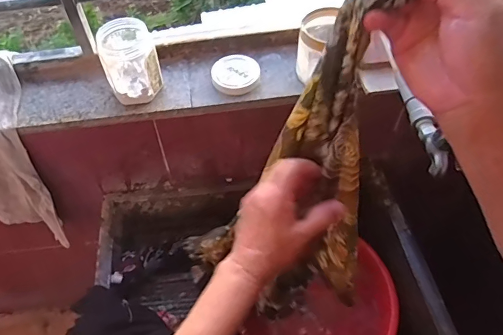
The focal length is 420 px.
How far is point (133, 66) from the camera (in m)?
0.672
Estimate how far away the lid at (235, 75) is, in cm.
74.5
